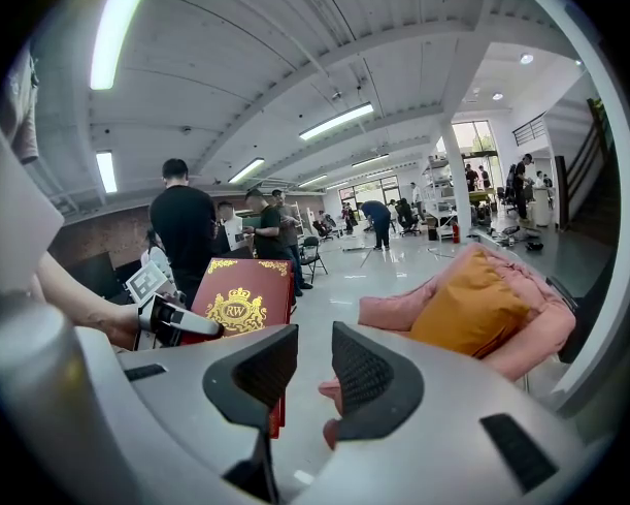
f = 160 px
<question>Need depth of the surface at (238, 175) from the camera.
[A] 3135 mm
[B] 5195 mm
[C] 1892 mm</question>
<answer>A</answer>
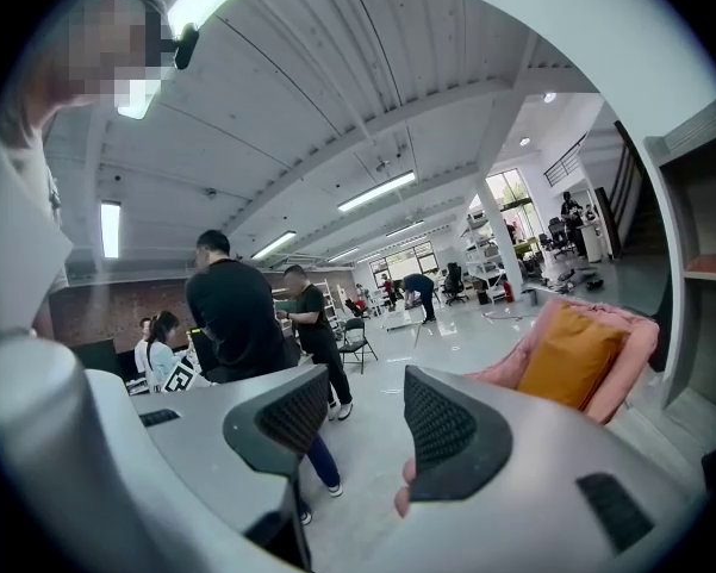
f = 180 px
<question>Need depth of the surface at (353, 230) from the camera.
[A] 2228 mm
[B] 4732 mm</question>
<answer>B</answer>
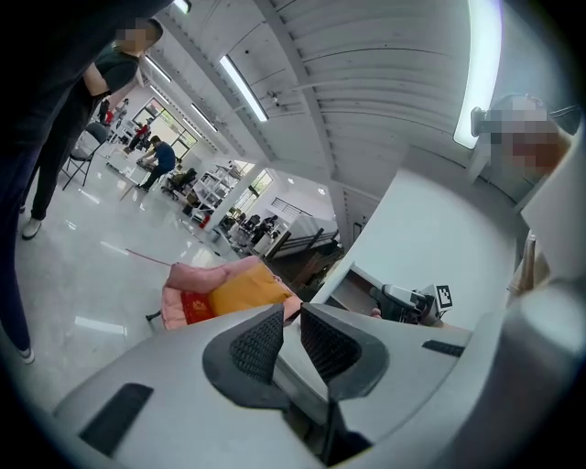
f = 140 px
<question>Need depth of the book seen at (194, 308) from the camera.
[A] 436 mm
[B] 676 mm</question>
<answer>B</answer>
